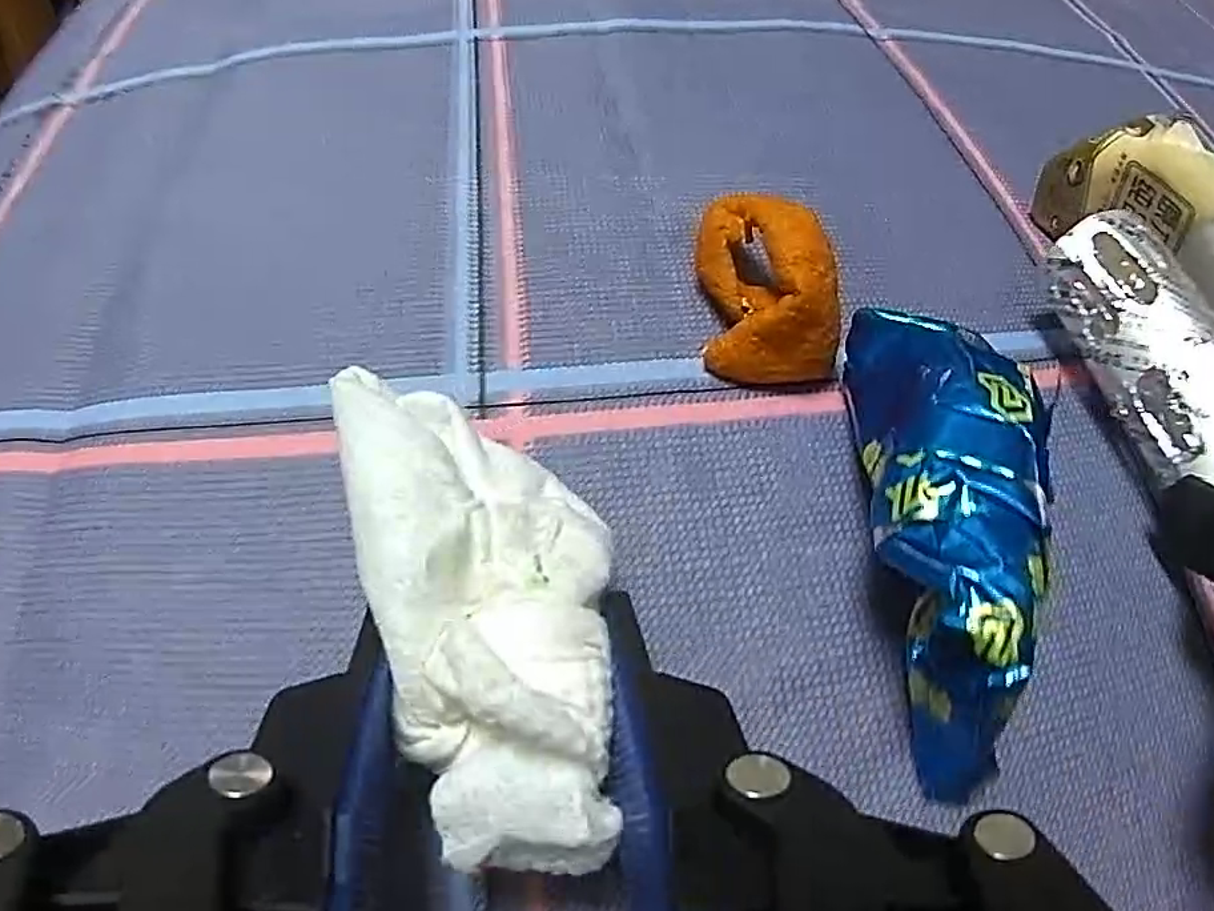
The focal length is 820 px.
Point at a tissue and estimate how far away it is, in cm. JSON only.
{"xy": [477, 588], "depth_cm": 11.0}
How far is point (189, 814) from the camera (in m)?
0.070
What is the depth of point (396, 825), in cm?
11.8
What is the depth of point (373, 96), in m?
0.244
